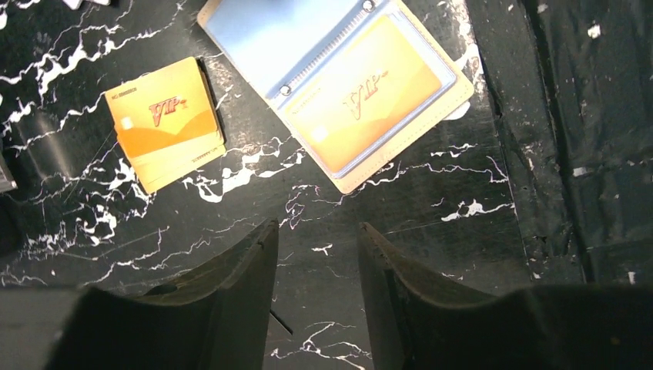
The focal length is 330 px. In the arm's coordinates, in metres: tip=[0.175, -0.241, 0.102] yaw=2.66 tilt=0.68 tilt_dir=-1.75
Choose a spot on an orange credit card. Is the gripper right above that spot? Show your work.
Orange credit card: pixel (370, 88)
Going straight down, the gripper lands at: (345, 186)
Error right in the picture ≈ 0.015 m
Error up in the picture ≈ 0.064 m
Picture right, in the arm's axes = (cos(yaw), sin(yaw)) = (cos(2.66), sin(2.66)) = (-0.886, 0.463)
Picture up, in the arm's axes = (-sin(yaw), cos(yaw)) = (-0.463, -0.886)
Move = error right × picture right + error up × picture up = 0.015 × (-0.886, 0.463) + 0.064 × (-0.463, -0.886) = (-0.043, -0.050) m
New position = tip + move = (0.175, -0.241) + (-0.043, -0.050) = (0.132, -0.291) m
Length of the move = √((-0.043)² + (-0.050)²) = 0.066 m
Lined up (within 0.02 m)? 0.066 ≥ 0.02, so no
